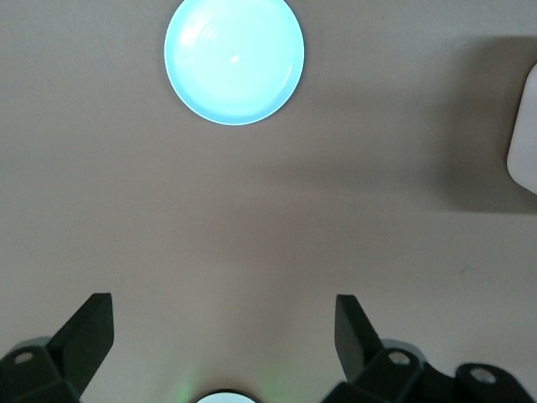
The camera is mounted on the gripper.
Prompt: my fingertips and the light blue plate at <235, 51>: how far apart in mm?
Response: ~412 millimetres

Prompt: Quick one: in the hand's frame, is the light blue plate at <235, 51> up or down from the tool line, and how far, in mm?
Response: up by 195 millimetres

